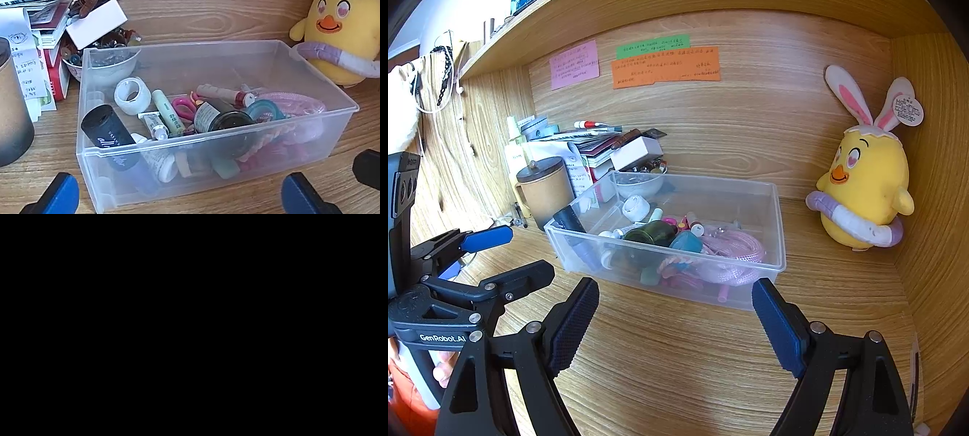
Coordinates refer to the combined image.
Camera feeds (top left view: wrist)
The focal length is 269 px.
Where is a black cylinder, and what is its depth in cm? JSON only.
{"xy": [107, 130], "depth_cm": 17.2}
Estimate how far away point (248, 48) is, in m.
0.338
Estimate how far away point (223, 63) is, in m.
0.341
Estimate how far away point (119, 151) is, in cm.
16.9
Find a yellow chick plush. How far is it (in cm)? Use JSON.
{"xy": [343, 29], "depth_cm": 33.6}
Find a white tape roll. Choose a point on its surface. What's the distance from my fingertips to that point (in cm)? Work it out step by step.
Where the fingertips would meet: at (179, 171), depth ≈ 13.1 cm
White tape roll: at (133, 95), depth ≈ 31.4 cm
Ahead = object depth − fingertip depth = 31.4 − 13.1 = 18.3 cm
Right of the fingertips ≈ -5.5 cm
Down from the fingertips ≈ -4.2 cm
Straight-line distance = √(ahead² + right² + down²) = √(18.3² + (-5.5)² + (-4.2)²) = 19.6 cm
